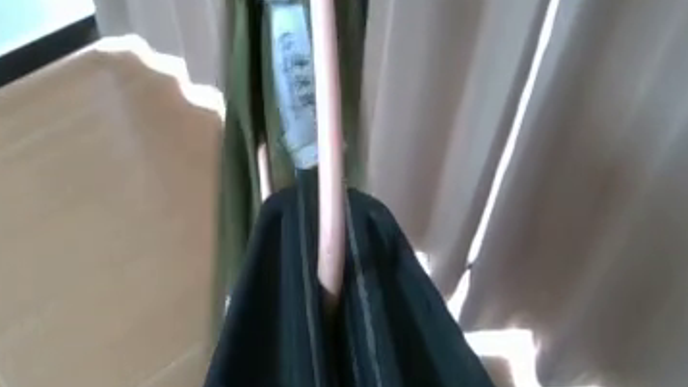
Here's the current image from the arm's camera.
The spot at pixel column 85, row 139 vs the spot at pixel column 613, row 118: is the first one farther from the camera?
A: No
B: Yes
B
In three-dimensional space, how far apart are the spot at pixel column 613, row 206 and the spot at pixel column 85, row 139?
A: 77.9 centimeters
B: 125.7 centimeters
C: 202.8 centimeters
B
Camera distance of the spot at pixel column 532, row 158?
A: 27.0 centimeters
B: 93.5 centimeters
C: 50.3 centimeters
B
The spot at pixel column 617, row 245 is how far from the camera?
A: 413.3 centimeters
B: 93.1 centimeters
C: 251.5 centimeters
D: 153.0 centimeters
B
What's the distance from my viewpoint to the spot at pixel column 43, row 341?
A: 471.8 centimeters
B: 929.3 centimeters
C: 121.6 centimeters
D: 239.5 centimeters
C
